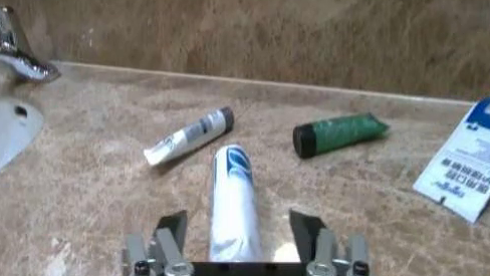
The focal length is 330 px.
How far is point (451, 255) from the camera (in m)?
0.24
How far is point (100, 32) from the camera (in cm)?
64.5
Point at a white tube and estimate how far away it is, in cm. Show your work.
Location: (216, 123)
Endpoints: (147, 161), (232, 115)
Apparent span = √((232 - 147)² + (161 - 115)²) = 97 px
Physical span ≈ 11.2 cm
Distance = focal length × physical span / apparent span = 330 × 11.2 / 97 = 38.1 cm
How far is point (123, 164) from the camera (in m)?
0.39
